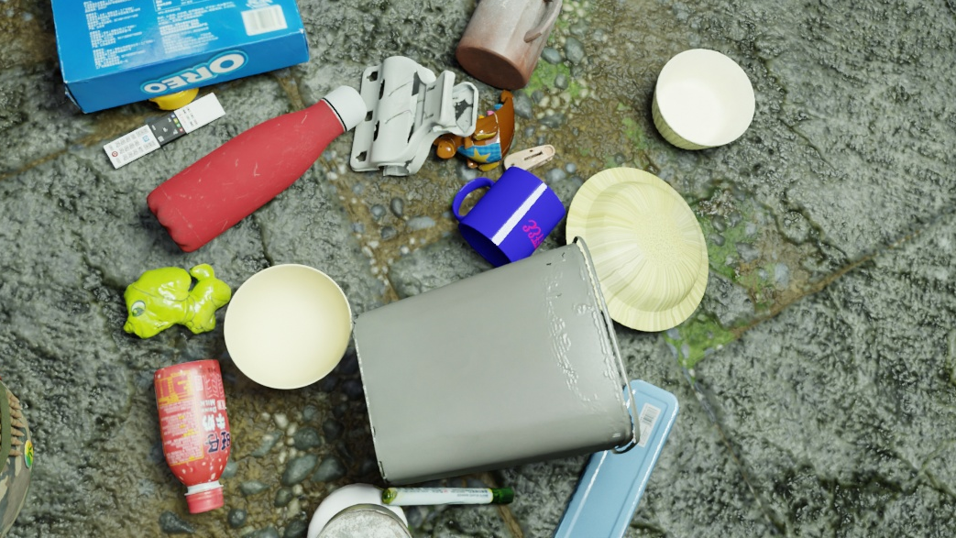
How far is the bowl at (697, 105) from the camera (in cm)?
96.4
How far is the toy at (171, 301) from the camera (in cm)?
84.0
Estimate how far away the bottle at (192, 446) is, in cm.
80.1
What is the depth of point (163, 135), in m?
0.884
